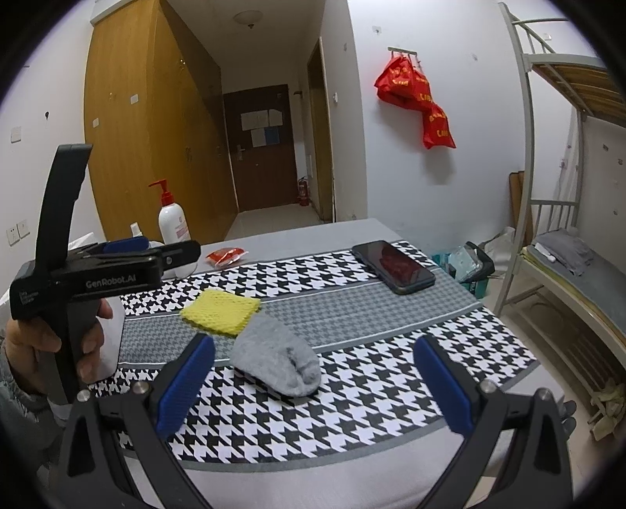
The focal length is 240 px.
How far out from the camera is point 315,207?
3.296 meters

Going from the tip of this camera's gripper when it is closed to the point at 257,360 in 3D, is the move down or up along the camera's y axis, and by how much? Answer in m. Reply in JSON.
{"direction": "down", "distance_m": 0.054}

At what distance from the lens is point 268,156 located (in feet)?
11.443

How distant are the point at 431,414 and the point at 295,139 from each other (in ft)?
12.849

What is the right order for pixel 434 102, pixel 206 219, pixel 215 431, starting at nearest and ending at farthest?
pixel 215 431, pixel 434 102, pixel 206 219

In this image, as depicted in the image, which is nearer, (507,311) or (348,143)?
(507,311)

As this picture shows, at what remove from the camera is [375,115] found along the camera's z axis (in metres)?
1.121

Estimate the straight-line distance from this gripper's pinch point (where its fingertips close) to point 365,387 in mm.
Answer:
120

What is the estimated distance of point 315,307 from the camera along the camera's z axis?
324 millimetres

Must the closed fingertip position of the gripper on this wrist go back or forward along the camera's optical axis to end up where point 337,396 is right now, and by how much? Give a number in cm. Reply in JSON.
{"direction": "forward", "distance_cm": 7.1}

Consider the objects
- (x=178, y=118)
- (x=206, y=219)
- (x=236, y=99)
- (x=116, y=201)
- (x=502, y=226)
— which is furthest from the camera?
(x=236, y=99)

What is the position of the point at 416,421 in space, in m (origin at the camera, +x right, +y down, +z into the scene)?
(0.089, 0.135, 0.163)

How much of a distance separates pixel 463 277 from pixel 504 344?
132.5 cm

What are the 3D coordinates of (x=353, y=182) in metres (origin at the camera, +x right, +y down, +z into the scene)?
(0.270, -0.569, 1.539)

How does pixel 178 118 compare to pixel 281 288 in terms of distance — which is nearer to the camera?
pixel 281 288

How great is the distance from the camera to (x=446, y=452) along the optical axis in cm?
12.8

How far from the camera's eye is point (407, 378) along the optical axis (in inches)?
8.10

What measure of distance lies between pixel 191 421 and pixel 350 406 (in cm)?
15.4

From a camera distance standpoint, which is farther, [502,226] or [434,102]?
[502,226]

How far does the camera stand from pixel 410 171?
1.297 metres

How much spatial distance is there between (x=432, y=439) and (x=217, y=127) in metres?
3.559

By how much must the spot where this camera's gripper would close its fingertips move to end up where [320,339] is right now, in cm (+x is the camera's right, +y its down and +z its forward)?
(0.7, 4.8, 14.1)

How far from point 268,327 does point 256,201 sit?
381.7 centimetres

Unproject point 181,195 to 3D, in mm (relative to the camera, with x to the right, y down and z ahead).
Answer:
(-1012, -546, 1581)

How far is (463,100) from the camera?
1.089 metres

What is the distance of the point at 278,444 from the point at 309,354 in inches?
3.62

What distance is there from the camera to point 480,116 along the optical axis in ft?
3.764
